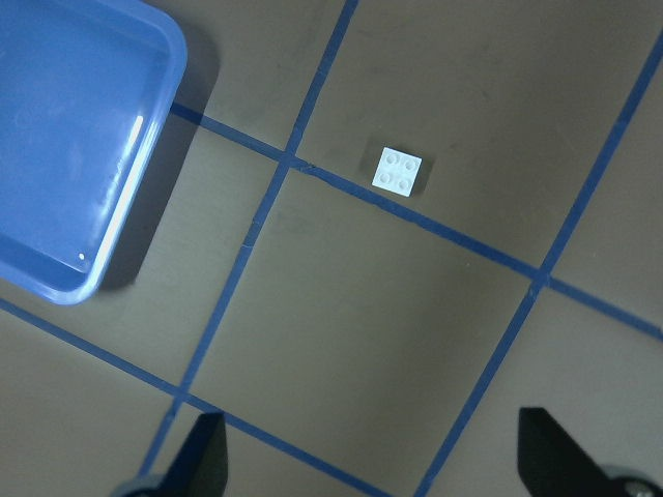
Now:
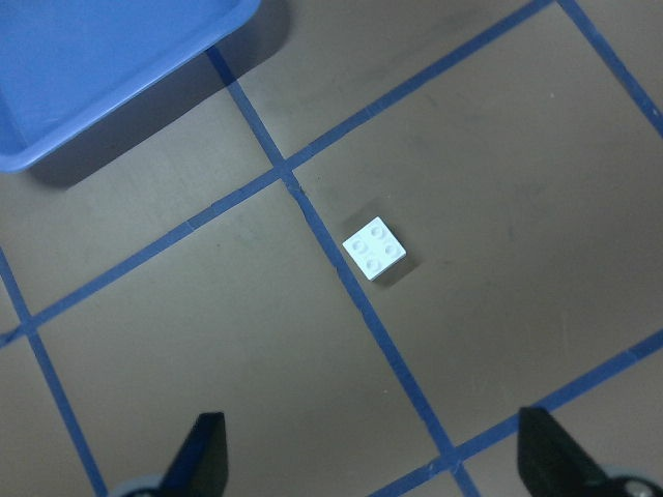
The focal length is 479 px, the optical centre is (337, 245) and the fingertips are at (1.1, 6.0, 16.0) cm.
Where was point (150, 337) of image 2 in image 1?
[278, 338]
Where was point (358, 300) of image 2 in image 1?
[408, 216]
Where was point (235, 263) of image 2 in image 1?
[302, 248]
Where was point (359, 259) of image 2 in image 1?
[392, 186]
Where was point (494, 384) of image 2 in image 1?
[539, 208]
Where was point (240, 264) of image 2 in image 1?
[307, 247]
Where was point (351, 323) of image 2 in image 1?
[413, 235]
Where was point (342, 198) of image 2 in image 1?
[346, 151]
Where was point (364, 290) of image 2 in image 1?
[407, 206]
